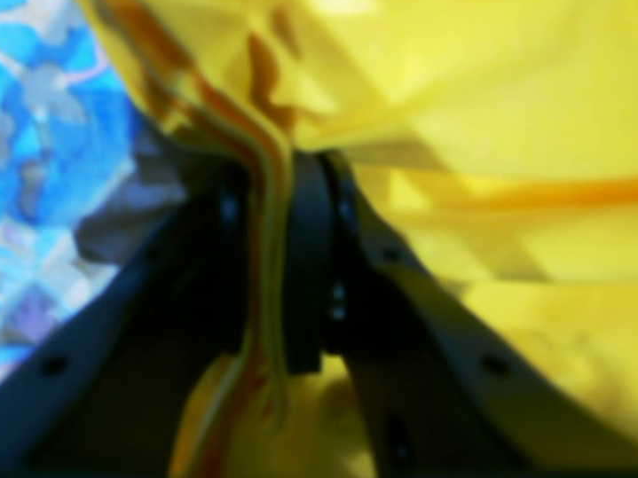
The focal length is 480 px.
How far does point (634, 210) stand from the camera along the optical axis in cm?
12.5

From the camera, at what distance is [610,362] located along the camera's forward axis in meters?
0.143

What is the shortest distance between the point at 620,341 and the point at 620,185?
4.6 centimetres

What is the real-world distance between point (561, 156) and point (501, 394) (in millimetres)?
78

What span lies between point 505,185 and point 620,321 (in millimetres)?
55

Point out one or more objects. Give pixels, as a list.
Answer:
- T-shirt [552, 66]

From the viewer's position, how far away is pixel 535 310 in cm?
13.4

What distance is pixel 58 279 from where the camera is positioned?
12.5 cm

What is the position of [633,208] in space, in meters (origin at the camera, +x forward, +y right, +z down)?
(0.125, 0.078, -0.008)

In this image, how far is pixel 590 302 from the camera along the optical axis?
0.136 m

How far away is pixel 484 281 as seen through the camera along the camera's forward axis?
0.127 meters

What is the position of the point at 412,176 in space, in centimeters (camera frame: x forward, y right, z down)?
(11.8, 2.2, -1.5)

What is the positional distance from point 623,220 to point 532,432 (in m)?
0.090

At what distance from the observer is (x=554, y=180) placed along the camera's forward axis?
0.398 feet

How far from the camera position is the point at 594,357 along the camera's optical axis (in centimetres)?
14.2
